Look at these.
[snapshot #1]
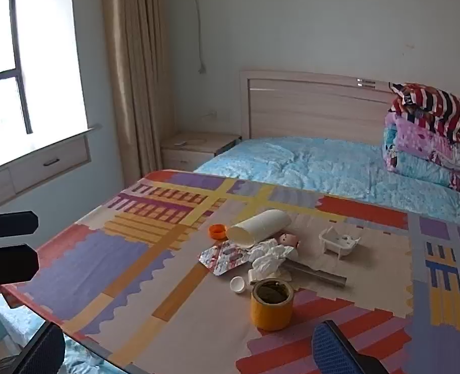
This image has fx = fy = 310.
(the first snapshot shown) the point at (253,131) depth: 232.9 cm
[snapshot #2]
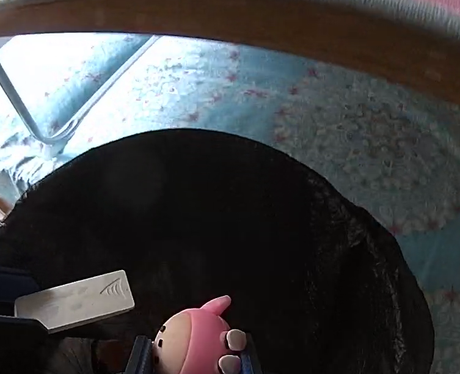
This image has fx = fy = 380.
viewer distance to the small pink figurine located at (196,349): 10.1 cm
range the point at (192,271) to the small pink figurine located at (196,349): 14.5 cm
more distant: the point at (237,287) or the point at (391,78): The point at (237,287)
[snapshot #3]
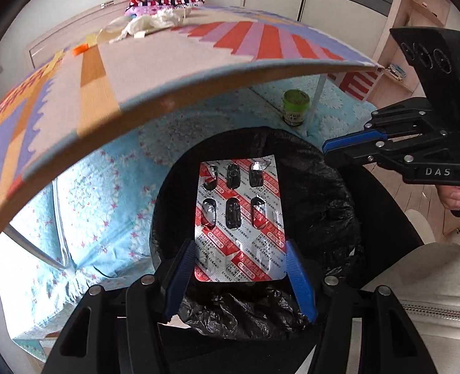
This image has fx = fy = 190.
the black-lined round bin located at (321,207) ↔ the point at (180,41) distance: 26.5 cm
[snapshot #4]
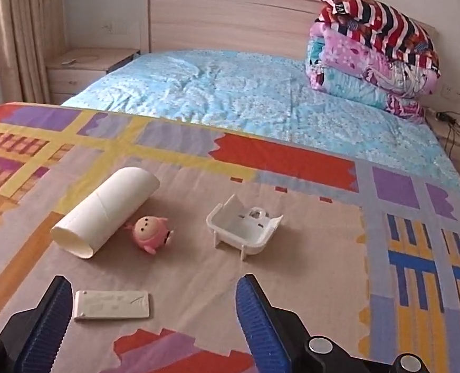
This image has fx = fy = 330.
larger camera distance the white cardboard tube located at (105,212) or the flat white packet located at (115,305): The white cardboard tube
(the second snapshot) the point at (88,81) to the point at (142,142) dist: 41.9 cm
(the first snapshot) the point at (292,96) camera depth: 210.5 cm
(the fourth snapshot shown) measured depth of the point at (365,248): 29.7 cm
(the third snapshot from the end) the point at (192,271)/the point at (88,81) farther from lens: The point at (88,81)
